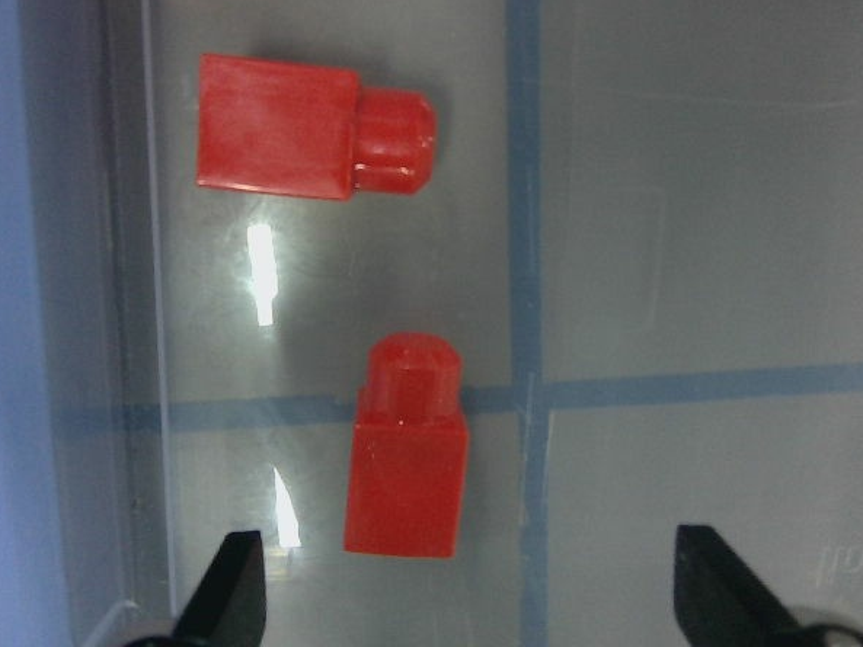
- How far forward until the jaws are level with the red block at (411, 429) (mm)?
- 23 mm
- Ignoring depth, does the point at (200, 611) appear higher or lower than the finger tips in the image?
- lower
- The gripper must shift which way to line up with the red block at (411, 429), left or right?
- left
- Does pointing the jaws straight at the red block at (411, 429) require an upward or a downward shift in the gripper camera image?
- up
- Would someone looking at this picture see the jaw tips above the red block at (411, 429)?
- no
